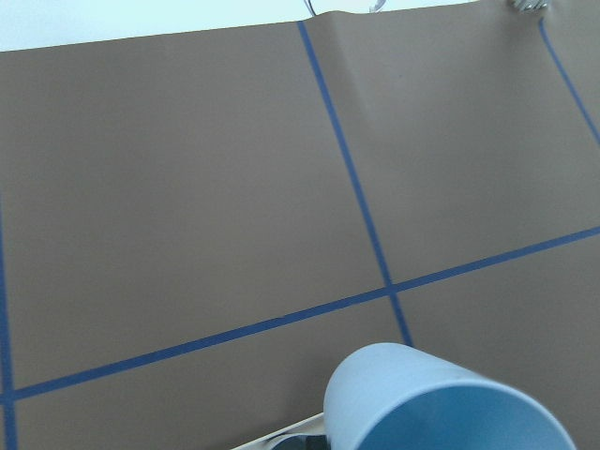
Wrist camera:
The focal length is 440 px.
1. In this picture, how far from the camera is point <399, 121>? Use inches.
I'd estimate 23.5 in.
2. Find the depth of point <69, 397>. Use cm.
41.5 cm, roughly.
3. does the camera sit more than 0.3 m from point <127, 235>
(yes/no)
yes
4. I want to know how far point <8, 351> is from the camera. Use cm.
I'd say 41.9 cm.
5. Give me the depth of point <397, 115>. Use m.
0.598 m, roughly.
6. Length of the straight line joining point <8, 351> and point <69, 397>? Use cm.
Roughly 7.5 cm.
